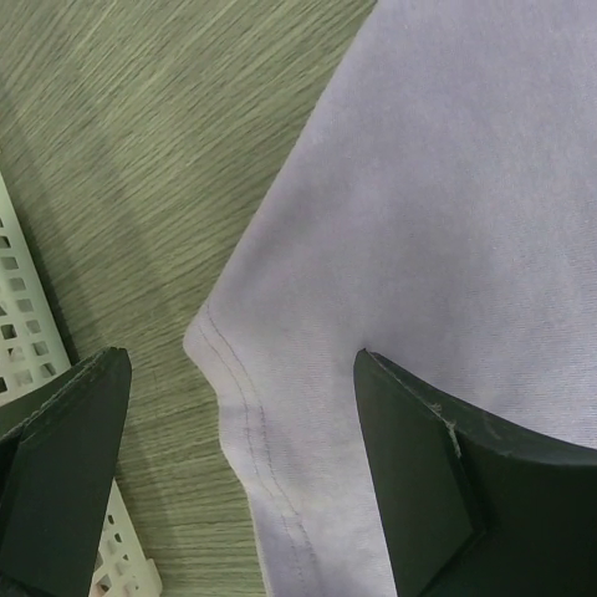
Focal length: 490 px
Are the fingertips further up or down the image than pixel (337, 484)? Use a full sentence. In the image, the fingertips appear further up.
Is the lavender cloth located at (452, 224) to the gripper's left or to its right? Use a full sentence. Aligning the TCP with the lavender cloth located at (452, 224) requires a shift to the right.
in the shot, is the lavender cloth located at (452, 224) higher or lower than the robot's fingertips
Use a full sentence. In the shot, the lavender cloth located at (452, 224) appears higher than the robot's fingertips.
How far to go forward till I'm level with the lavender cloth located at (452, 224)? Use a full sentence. The approach-axis offset between the TCP and the lavender cloth located at (452, 224) is 2.3 centimeters.
